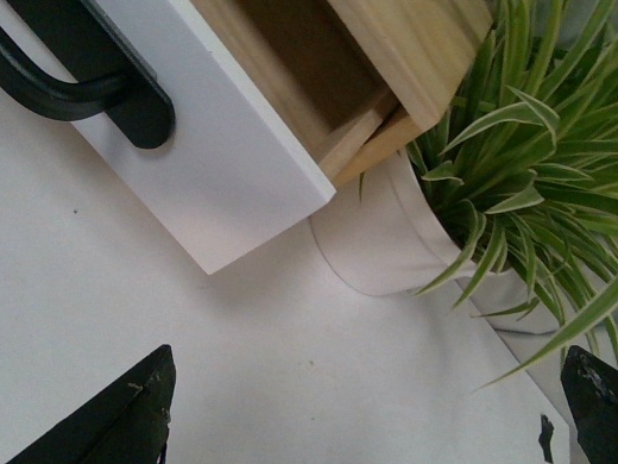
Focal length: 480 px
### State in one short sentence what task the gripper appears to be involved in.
The gripper appears to be opening or closing a small wooden drawer.

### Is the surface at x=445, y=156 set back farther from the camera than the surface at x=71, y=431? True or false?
True

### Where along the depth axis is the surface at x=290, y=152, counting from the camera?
About 160 mm

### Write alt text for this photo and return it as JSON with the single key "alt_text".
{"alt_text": "A wooden drawer with a white front and black handle stands open on a white surface beside a leafy plant in a white pot, with black gripper fingers at the lower corners."}

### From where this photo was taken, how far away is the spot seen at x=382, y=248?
About 403 mm

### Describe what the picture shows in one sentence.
A tilted view of a white surface shows a partly open wooden drawer with a white front and black handle, next to a potted plant with striped green leaves, while two black gripper fingers reach in from the bottom corners.

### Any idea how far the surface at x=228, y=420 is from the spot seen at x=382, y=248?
About 184 mm

